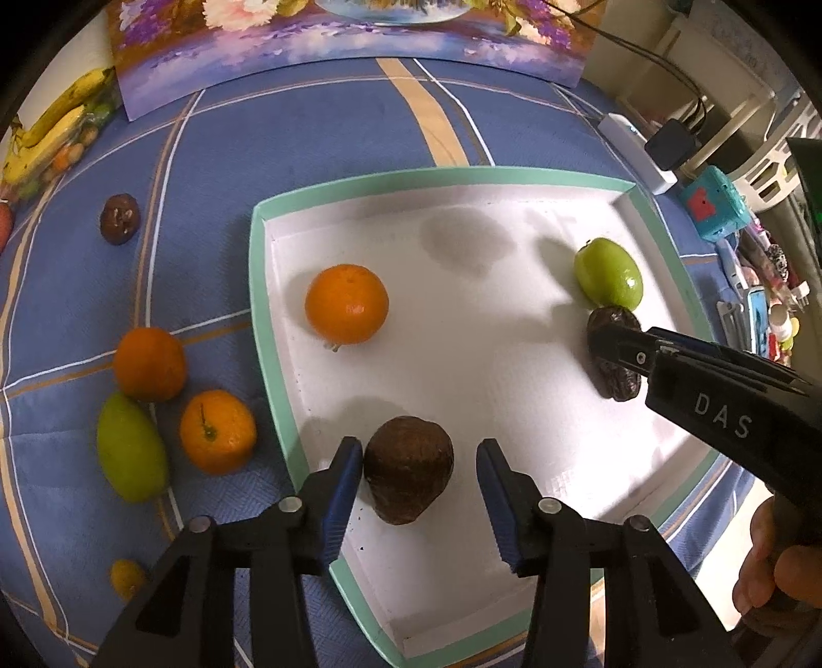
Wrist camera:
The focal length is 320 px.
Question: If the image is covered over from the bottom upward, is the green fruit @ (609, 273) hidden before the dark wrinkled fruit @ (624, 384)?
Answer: No

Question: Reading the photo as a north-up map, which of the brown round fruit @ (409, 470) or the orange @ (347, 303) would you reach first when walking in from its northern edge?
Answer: The orange

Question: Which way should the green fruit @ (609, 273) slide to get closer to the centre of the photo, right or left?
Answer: Left

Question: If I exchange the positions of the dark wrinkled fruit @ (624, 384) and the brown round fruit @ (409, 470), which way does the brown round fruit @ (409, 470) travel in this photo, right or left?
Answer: Right

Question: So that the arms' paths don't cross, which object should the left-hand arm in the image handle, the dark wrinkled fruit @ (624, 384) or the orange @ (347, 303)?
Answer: The orange

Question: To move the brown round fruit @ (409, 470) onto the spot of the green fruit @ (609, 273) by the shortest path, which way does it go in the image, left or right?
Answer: Right

